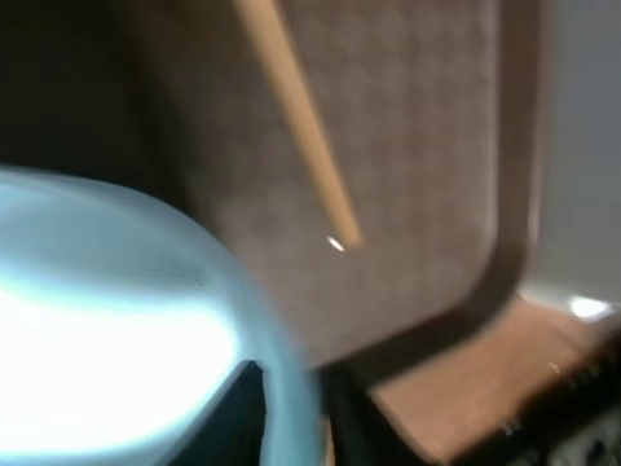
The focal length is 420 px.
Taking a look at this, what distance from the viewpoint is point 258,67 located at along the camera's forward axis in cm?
13.9

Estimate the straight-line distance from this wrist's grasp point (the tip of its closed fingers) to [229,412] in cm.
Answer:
2.9

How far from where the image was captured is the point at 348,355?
0.615 ft

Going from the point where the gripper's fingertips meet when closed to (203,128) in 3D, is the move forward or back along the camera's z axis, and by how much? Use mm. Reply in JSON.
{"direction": "forward", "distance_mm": 40}

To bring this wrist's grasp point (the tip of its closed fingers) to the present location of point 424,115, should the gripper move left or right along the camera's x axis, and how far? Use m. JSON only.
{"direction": "right", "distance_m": 0.053}

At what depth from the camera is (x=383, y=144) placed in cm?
17.0

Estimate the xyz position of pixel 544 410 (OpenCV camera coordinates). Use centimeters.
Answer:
(14.8, 11.3, 27.2)

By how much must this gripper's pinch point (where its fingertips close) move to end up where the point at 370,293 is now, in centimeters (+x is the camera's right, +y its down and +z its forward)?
(3.1, -0.8, 9.0)

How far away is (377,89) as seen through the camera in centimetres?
16.3

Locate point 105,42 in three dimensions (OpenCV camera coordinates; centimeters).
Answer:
(-5.8, -5.4, 11.6)

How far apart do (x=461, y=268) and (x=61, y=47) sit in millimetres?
185

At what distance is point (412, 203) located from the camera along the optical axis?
0.604 ft

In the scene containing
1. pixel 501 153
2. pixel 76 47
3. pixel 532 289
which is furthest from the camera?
pixel 532 289

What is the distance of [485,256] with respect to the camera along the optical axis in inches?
8.42

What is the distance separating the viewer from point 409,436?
223 mm

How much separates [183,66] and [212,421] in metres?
0.105

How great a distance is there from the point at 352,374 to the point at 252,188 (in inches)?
3.89

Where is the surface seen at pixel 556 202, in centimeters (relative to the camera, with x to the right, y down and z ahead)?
(11.2, -1.4, 19.5)

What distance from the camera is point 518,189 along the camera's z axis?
0.201m

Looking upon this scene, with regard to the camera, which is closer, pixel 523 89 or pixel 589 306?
pixel 523 89

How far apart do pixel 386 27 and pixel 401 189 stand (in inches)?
2.48

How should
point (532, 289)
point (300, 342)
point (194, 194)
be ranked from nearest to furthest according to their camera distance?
point (194, 194)
point (300, 342)
point (532, 289)

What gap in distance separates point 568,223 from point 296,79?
0.456 ft

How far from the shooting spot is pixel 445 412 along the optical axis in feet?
0.758

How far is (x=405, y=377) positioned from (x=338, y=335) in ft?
0.169

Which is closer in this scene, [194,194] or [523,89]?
[194,194]

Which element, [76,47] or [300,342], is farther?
[300,342]
